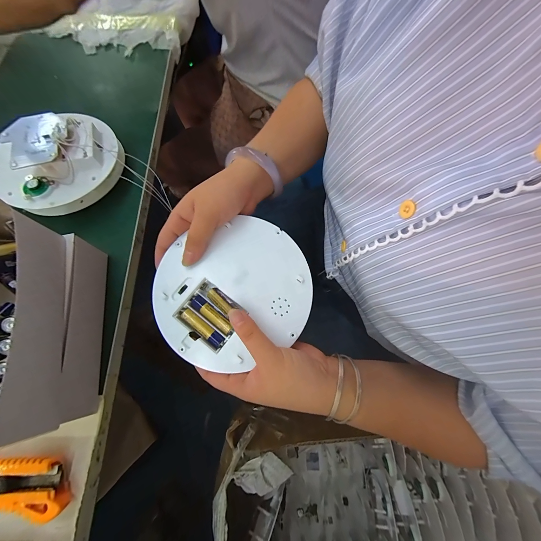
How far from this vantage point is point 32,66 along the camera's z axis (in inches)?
15.66

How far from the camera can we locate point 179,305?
9.03 inches

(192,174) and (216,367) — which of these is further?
(192,174)

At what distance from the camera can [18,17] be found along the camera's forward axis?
28.1 cm

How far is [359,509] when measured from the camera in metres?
0.48

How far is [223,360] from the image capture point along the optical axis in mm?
215

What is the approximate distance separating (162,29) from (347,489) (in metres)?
0.99

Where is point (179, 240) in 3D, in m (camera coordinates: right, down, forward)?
(-0.093, -0.031, 0.243)

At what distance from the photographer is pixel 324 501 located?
0.49 m

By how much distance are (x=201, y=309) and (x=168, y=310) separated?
0.03 metres

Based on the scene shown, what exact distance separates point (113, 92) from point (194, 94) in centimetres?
36.8

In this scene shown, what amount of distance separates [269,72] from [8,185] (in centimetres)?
48.9

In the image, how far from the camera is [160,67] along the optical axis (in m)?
0.45

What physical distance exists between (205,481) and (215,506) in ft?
2.13

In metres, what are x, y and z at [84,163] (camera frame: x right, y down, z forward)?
(-0.224, -0.129, 0.285)

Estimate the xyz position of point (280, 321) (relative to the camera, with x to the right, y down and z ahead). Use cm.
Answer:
(1.0, 4.8, 22.5)

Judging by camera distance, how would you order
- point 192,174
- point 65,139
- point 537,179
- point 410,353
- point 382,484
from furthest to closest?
point 192,174 → point 382,484 → point 65,139 → point 410,353 → point 537,179

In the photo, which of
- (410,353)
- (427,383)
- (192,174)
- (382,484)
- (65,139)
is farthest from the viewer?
(192,174)

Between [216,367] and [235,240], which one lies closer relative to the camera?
[216,367]

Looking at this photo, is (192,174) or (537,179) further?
(192,174)

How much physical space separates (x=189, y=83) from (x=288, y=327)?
2.692 ft

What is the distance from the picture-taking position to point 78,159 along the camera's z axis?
28.1cm

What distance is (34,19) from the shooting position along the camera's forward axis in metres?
0.29
